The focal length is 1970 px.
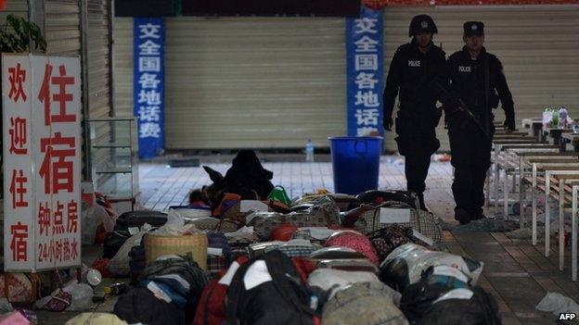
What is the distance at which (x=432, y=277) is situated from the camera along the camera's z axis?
1247 cm

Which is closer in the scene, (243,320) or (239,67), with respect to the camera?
(243,320)

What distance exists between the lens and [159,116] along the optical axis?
3386 centimetres

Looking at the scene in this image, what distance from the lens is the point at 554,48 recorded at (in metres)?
34.0

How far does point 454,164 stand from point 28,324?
10.2 meters

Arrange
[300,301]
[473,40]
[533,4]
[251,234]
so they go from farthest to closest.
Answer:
[533,4], [473,40], [251,234], [300,301]

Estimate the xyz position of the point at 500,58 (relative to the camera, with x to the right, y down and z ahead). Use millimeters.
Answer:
(3646, -1795, 34006)

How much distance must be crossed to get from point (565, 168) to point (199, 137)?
1766 centimetres

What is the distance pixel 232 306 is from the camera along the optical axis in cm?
1194

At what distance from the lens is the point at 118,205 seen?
907 inches

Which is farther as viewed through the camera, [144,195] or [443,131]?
[443,131]

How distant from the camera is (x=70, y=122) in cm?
1518

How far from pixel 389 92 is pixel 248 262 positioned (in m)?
10.9

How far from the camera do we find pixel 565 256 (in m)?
18.1

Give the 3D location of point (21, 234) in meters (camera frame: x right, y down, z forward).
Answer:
(-2.01, 0.54, 14.76)

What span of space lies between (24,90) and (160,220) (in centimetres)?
460

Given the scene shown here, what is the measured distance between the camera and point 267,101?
34.3 meters

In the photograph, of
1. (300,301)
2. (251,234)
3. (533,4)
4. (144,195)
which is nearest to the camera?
(300,301)

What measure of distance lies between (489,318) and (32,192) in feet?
13.9

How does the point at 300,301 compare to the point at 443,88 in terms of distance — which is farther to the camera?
the point at 443,88

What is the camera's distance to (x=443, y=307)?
39.0 ft

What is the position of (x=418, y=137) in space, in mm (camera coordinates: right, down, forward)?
(1500, -292, 22981)

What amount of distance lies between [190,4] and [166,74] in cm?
177
